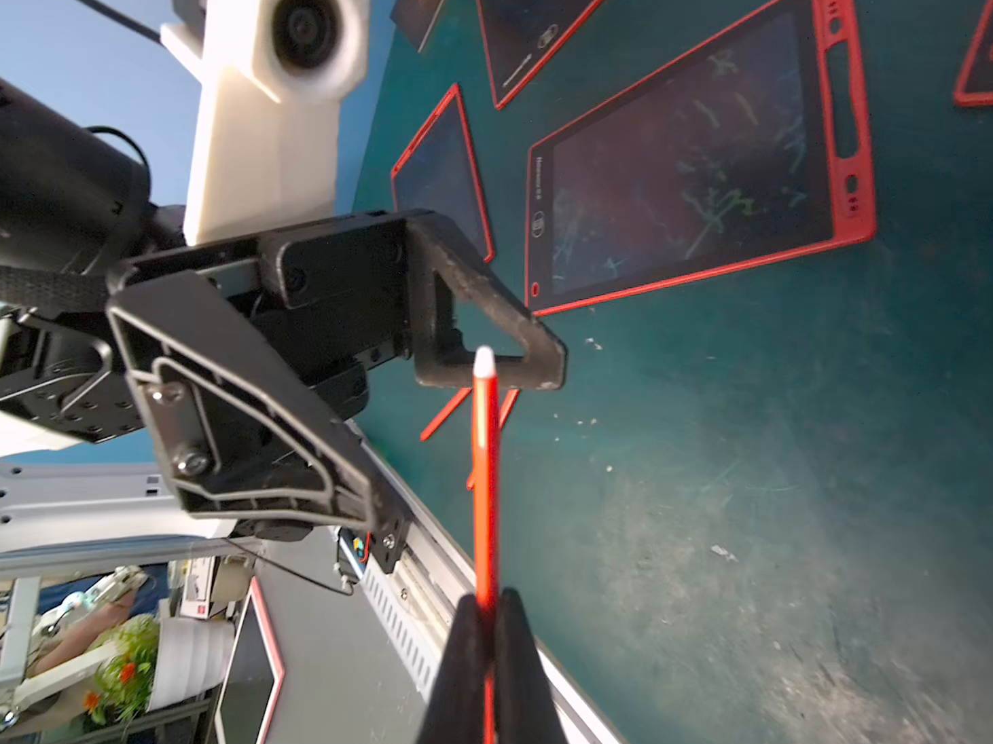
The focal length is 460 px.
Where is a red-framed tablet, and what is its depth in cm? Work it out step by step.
Location: (711, 176)
Edges: (528, 182), (866, 104)
Size in pixels = sqrt((866 - 528)**2 + (182 - 104)**2) = 347 px
True size ~ 22.3 cm
Depth = focal length * true size / size in pixels = 460 * 22.3 / 347 = 29.6 cm
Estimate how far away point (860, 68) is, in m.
0.227
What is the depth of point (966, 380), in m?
0.186
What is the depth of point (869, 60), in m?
0.225
